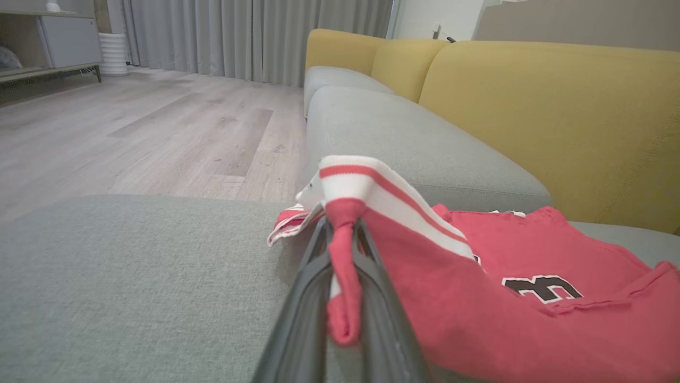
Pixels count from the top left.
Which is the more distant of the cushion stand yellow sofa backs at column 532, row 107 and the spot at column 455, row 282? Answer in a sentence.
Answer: I'd go with the cushion stand yellow sofa backs at column 532, row 107.
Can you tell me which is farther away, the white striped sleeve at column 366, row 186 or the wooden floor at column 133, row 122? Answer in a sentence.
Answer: It would be the wooden floor.
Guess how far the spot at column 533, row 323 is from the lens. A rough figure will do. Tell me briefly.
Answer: Approximately 0.14 meters.
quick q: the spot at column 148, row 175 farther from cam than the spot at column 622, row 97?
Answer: Yes
